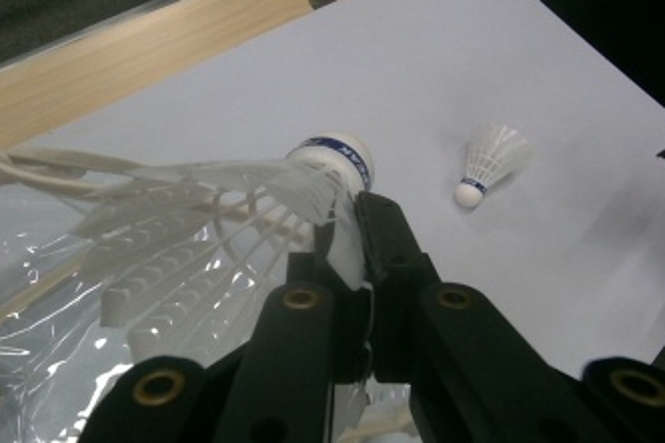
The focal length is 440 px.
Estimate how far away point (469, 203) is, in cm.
41.8
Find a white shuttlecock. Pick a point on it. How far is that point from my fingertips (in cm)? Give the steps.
Where the fingertips would meet: at (347, 231), depth ~ 11.4 cm
White shuttlecock: at (497, 149), depth ~ 41.2 cm
Forward = object depth - fingertip depth = 41.2 - 11.4 = 29.8 cm
Right of the fingertips ~ 16.8 cm
Down from the fingertips ~ -5.8 cm
Straight-line distance = sqrt(forward**2 + right**2 + down**2) = sqrt(29.8**2 + 16.8**2 + (-5.8)**2) = 34.7 cm
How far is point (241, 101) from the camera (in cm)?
43.6
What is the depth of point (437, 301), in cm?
7.2
